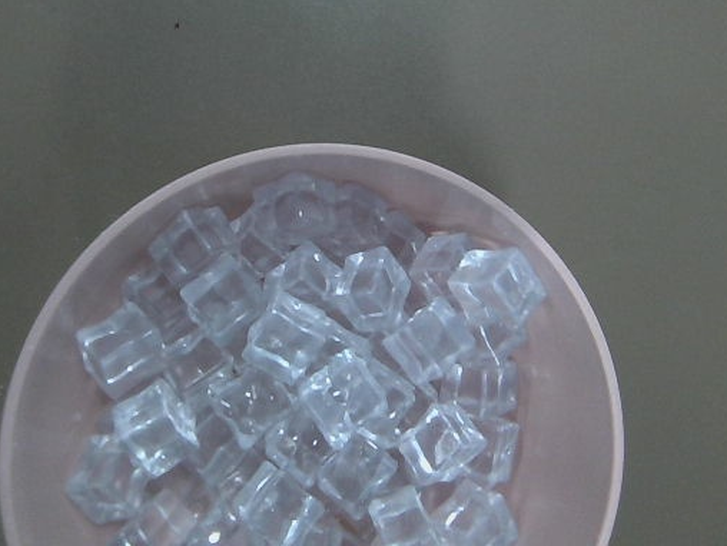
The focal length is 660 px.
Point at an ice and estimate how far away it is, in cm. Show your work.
Position in the image: (122, 346)
Opposite edges: (104, 321), (142, 383)
Apparent span = √((142 − 104)² + (383 − 321)²) = 73 px
Actual span ≈ 2.6 cm
Distance = focal length × actual span ÷ apparent span = 660 × 2.6 ÷ 73 = 23.5 cm
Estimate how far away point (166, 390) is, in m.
0.241
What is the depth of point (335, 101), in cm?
30.7
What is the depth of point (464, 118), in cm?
31.3
